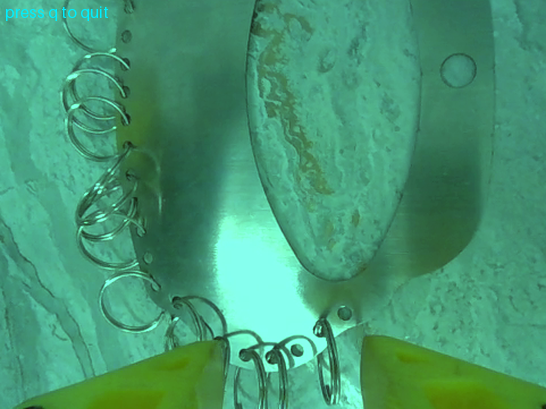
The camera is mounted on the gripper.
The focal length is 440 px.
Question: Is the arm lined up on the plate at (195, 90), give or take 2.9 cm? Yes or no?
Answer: no

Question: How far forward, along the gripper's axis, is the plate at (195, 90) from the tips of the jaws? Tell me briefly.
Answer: 7.8 cm ahead.

